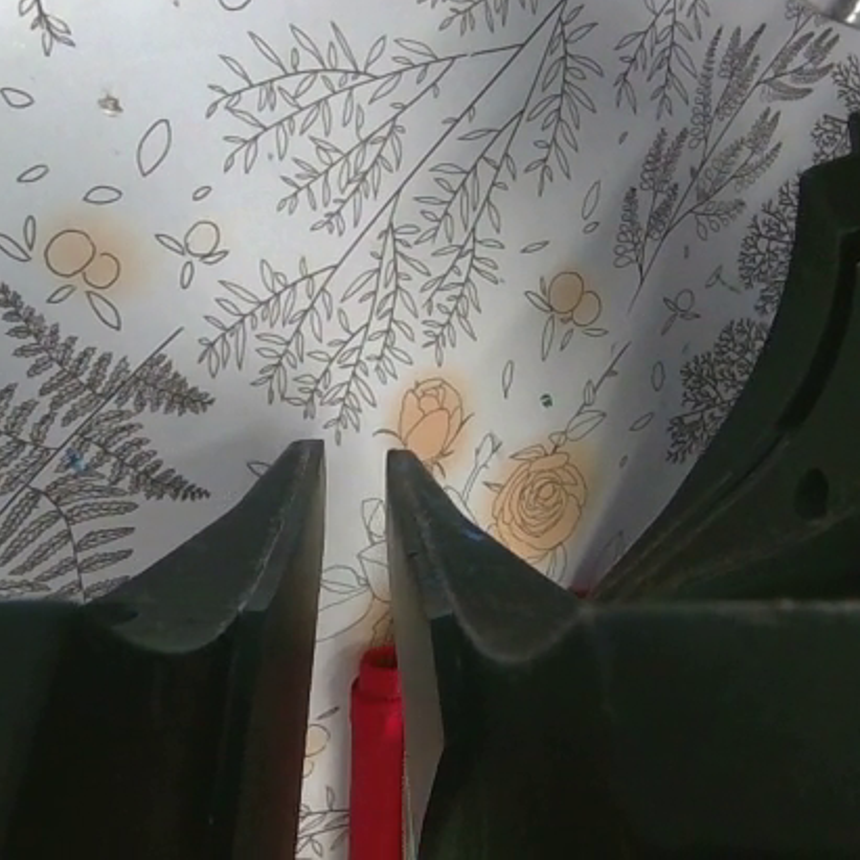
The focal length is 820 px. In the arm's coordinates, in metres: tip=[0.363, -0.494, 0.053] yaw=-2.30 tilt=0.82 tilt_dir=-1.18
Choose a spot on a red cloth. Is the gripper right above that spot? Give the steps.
Red cloth: pixel (373, 702)
Where the gripper would land: (302, 433)
Error right in the image ≈ 0.015 m
Error up in the image ≈ -0.065 m
Image right, in the arm's axes = (cos(yaw), sin(yaw)) = (cos(-2.30), sin(-2.30)) = (-0.666, -0.746)
Image up, in the arm's axes = (-sin(yaw), cos(yaw)) = (0.746, -0.666)
Move = error right × image right + error up × image up = 0.015 × (-0.666, -0.746) + (-0.065) × (0.746, -0.666) = (-0.058, 0.032) m
New position = tip + move = (0.363, -0.494) + (-0.058, 0.032) = (0.305, -0.462) m
Distance to move = √((-0.058)² + 0.032²) = 0.066 m
Lined up (within 0.02 m)? 0.066 ≥ 0.02, so no
